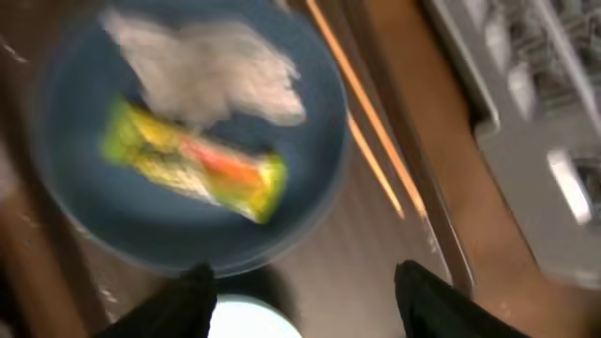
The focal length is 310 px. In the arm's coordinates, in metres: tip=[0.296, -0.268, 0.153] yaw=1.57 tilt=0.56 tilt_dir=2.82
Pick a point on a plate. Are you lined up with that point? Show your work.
Plate: pixel (81, 196)
Going straight down, the gripper lands at: (264, 225)
Gap right in the picture ≈ -0.120 m
Gap up in the picture ≈ 0.022 m
Picture right, in the arm's axes = (cos(yaw), sin(yaw)) = (cos(1.57), sin(1.57)) = (0.001, 1.000)
Picture up, in the arm's axes = (-sin(yaw), cos(yaw)) = (-1.000, 0.001)
Move = gap right × picture right + gap up × picture up = -0.120 × (0.001, 1.000) + 0.022 × (-1.000, 0.001) = (-0.022, -0.120) m
Goal = tip + move = (0.296, -0.268) + (-0.022, -0.120) = (0.274, -0.388) m
Length of the move = √((-0.022)² + (-0.120)²) = 0.122 m
Lined up (within 0.02 m)? 0.122 ≥ 0.02, so no
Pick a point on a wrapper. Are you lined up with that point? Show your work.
Wrapper: pixel (192, 161)
Going straight down, the gripper lands at: (264, 225)
Gap right in the picture ≈ -0.055 m
Gap up in the picture ≈ 0.048 m
Picture right, in the arm's axes = (cos(yaw), sin(yaw)) = (cos(1.57), sin(1.57)) = (0.001, 1.000)
Picture up, in the arm's axes = (-sin(yaw), cos(yaw)) = (-1.000, 0.001)
Move = gap right × picture right + gap up × picture up = -0.055 × (0.001, 1.000) + 0.048 × (-1.000, 0.001) = (-0.048, -0.055) m
Goal = tip + move = (0.296, -0.268) + (-0.048, -0.055) = (0.248, -0.323) m
Length of the move = √((-0.048)² + (-0.055)²) = 0.073 m
Lined up (within 0.02 m)? 0.073 ≥ 0.02, so no
